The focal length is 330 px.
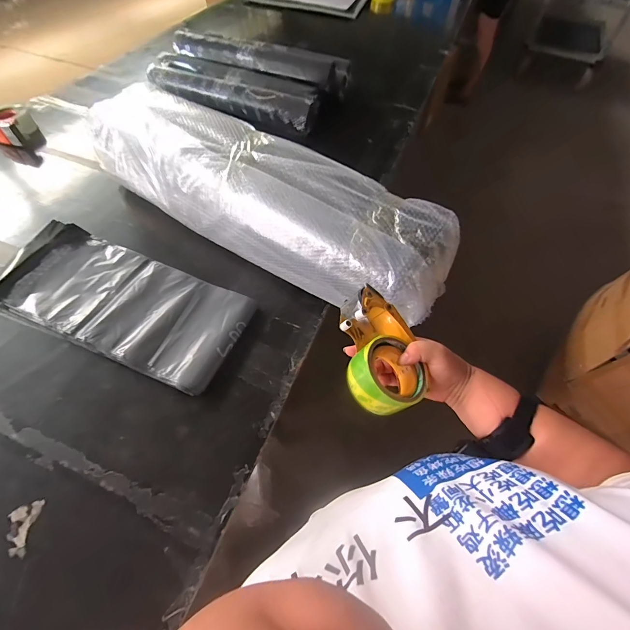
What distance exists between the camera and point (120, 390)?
1.880 feet

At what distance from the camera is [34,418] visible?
0.551 meters

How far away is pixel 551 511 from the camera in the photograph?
203 millimetres

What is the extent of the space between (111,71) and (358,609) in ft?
5.530

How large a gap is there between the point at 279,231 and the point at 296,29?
6.106 feet

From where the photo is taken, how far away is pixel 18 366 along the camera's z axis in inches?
23.37

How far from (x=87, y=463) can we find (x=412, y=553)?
0.524m

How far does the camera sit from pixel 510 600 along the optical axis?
175 mm

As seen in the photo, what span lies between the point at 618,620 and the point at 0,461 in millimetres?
736

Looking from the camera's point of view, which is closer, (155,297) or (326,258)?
(326,258)

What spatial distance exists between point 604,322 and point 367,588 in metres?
1.336

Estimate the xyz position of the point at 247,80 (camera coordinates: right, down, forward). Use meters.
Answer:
(-0.229, -0.799, 1.113)

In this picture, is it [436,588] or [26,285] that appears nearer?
[436,588]

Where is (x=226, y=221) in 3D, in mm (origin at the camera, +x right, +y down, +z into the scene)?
(-181, -191, 668)

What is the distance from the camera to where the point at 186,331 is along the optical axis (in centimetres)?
62.6

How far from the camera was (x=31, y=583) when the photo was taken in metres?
0.440

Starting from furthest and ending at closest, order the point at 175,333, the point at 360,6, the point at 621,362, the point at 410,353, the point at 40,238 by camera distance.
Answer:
the point at 360,6 > the point at 621,362 > the point at 40,238 > the point at 175,333 > the point at 410,353

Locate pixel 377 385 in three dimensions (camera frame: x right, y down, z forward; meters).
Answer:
(0.072, 0.082, 0.378)

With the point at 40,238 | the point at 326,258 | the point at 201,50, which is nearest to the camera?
the point at 326,258

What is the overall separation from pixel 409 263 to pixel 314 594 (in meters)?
0.468

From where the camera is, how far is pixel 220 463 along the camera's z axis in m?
0.522

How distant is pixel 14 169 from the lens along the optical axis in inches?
38.25

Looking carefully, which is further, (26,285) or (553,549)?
(26,285)
